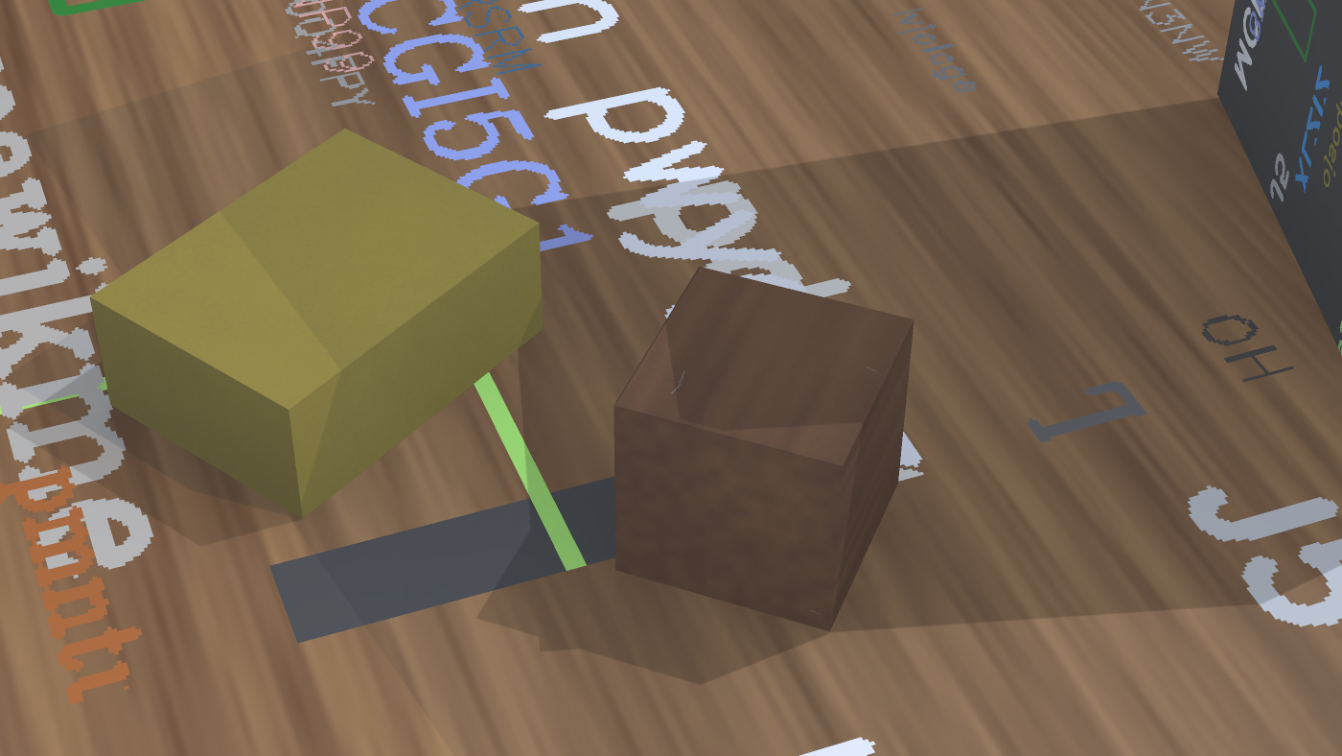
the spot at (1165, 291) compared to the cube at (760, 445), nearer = The cube at (760, 445).
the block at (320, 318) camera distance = 33cm.
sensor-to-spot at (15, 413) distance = 35cm.
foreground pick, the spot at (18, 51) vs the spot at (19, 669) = The spot at (19, 669).
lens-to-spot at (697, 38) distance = 42cm.
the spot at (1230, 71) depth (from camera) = 40cm.
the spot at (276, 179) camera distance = 36cm.
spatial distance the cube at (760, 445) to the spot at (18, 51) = 19cm.
